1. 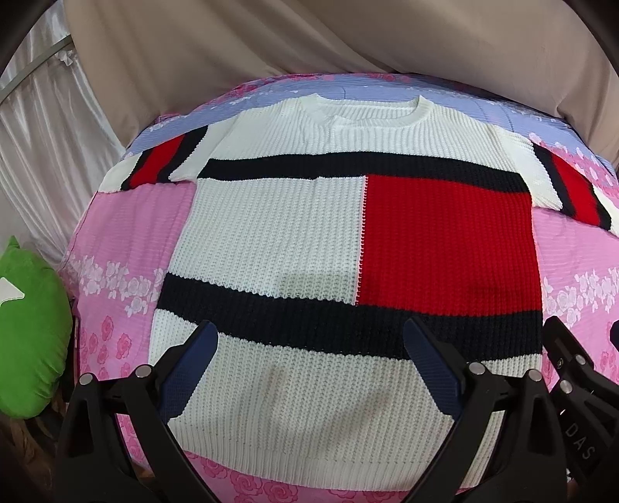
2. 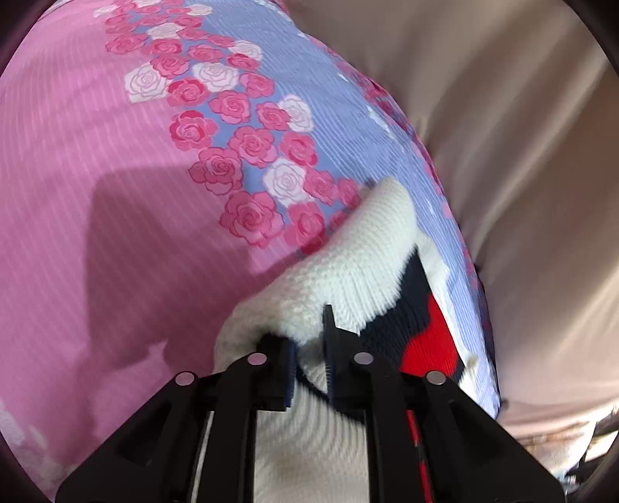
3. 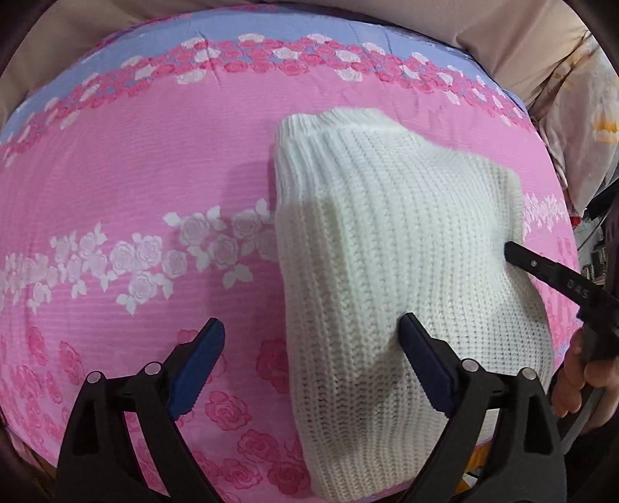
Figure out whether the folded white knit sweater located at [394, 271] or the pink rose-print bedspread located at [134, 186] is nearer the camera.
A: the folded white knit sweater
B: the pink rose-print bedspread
A: the folded white knit sweater
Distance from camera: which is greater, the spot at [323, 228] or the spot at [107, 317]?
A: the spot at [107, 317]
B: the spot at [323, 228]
A: the spot at [107, 317]
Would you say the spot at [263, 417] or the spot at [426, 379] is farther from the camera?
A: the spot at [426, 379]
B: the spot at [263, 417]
B: the spot at [263, 417]
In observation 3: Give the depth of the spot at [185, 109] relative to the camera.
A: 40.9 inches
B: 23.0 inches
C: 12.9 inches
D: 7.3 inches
D: 7.3 inches
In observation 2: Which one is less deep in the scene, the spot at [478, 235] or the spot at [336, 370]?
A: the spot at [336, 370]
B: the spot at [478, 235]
A: the spot at [336, 370]
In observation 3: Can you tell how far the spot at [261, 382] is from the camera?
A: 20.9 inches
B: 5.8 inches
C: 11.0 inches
B: 5.8 inches
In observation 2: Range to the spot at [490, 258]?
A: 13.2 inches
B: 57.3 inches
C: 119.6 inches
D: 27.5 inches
A: 13.2 inches
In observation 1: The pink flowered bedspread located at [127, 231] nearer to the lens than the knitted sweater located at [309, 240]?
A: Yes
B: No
B: No
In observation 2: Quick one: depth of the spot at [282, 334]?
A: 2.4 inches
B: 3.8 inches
B: 3.8 inches
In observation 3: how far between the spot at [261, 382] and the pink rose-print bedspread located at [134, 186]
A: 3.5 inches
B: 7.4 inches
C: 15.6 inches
B: 7.4 inches
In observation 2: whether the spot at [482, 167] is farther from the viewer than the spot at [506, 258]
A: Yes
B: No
B: No
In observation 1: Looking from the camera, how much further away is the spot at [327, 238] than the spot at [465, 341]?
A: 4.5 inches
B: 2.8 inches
B: 2.8 inches
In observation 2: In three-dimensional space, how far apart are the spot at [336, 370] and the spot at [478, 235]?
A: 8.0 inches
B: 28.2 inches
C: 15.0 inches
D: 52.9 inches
C: 15.0 inches
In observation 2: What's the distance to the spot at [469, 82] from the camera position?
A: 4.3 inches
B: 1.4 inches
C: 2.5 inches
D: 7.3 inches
D: 7.3 inches
